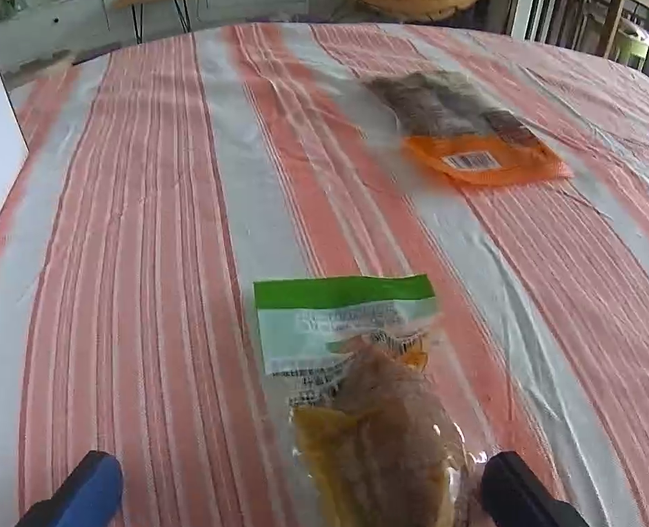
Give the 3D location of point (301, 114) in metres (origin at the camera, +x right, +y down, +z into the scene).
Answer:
(-0.012, -0.089, 0.241)

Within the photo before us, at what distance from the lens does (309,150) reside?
0.213 meters

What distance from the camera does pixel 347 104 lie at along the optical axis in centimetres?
25.3

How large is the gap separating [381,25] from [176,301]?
0.396 metres

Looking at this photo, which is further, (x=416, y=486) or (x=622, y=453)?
(x=622, y=453)

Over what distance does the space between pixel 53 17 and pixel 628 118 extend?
2723 mm

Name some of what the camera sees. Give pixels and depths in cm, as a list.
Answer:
- orange packet (481,142): 21.7 cm

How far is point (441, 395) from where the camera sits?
12.2 cm

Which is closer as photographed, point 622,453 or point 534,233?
point 622,453

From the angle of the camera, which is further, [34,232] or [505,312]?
[34,232]

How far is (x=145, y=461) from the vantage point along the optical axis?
0.337 feet

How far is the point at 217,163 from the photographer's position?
0.667 feet

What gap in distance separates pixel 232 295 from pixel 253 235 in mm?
31

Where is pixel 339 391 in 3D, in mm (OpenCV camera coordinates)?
(4, 33, 108)

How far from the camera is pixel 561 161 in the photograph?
22.0 cm

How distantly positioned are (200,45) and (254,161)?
21.7 centimetres

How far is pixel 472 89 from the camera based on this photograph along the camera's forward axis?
25.5 cm

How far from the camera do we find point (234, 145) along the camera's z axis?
0.708ft
